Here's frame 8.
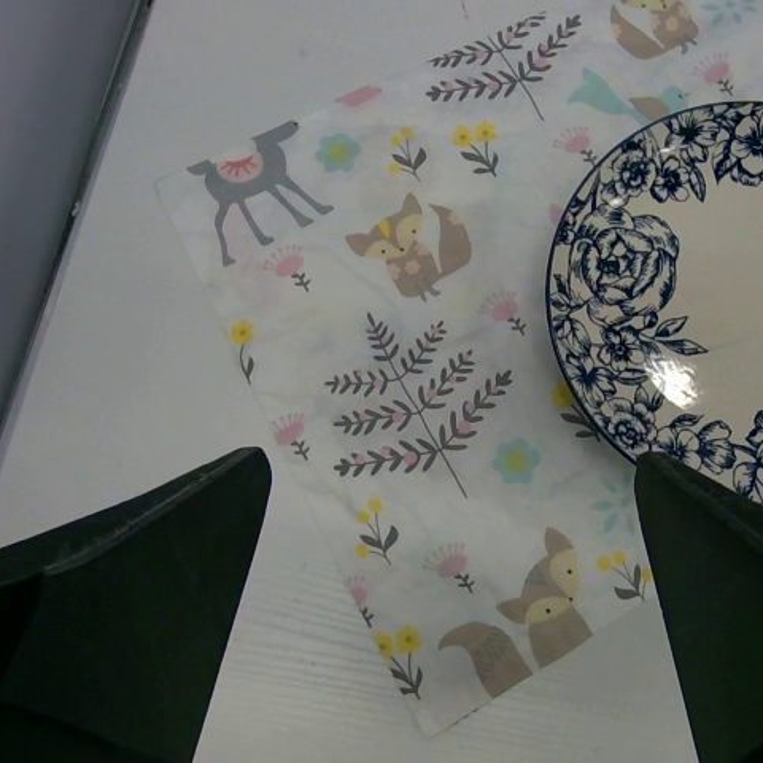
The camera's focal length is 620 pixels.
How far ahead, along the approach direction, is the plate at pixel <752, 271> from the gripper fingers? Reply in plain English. The fingertips would come level with the plate at pixel <752, 271> after a forward move of 0.187 meters.
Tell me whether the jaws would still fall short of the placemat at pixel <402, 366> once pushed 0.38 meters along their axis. Nope.
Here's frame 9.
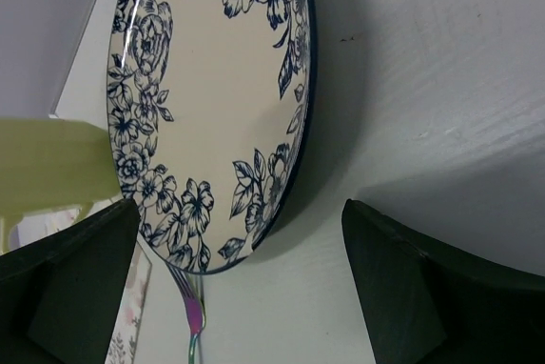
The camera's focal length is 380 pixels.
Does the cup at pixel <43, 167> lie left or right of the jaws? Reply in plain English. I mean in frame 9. Measured against the claw, the cup at pixel <43, 167> lies left.
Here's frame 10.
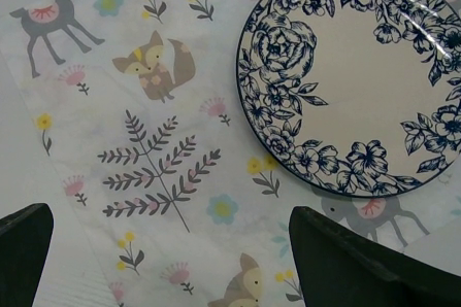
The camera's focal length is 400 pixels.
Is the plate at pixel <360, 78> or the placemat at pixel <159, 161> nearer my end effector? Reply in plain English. Between the plate at pixel <360, 78> and the placemat at pixel <159, 161>, the end effector is closest to the placemat.
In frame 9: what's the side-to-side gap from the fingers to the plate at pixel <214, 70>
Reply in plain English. The TCP must translate sideways to align with the plate at pixel <214, 70>, by 0.014 meters to the left.
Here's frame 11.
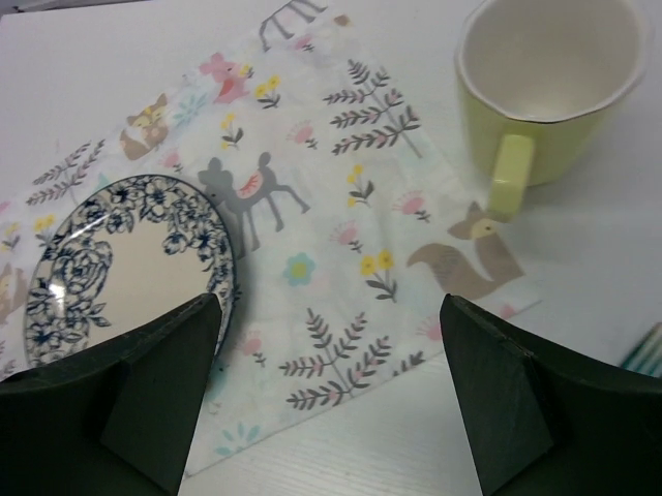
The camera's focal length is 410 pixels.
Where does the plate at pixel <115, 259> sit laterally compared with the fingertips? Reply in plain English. The horizontal offset in the image from the tool tip to the plate at pixel <115, 259> is 0.194 meters to the left.
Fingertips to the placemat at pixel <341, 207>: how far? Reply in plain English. The separation between the fingertips and the placemat at pixel <341, 207> measures 0.179 meters.
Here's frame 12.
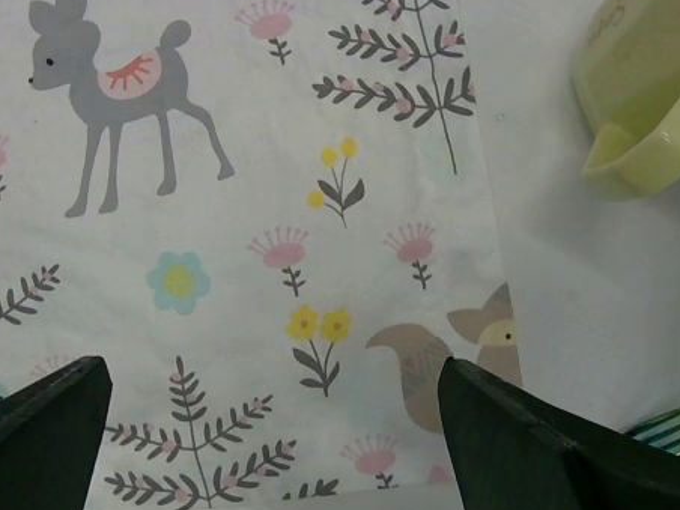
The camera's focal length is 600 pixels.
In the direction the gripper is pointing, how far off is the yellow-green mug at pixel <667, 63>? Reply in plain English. The approach-axis offset between the TCP and the yellow-green mug at pixel <667, 63> is 0.088 meters.
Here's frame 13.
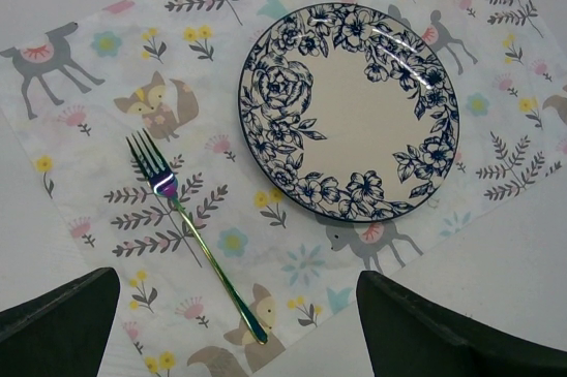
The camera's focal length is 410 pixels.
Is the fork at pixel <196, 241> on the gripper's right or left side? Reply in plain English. The fork at pixel <196, 241> lies to the gripper's left.
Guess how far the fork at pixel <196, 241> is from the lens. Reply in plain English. In camera coordinates, the fork at pixel <196, 241> has a depth of 0.349 meters.
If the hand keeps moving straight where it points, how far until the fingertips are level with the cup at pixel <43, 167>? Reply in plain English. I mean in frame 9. The axial distance from the jaws to the cup at pixel <43, 167> is 0.092 meters.
